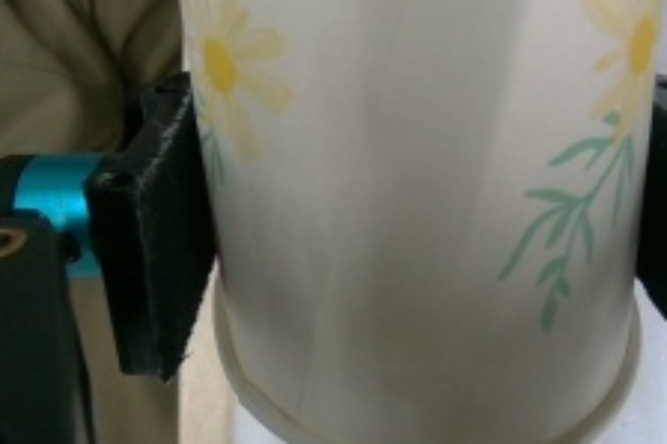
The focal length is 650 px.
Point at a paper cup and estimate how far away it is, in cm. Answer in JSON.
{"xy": [415, 123], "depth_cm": 7.0}
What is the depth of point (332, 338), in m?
0.082
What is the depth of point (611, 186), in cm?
8.0
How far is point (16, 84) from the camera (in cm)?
26.7
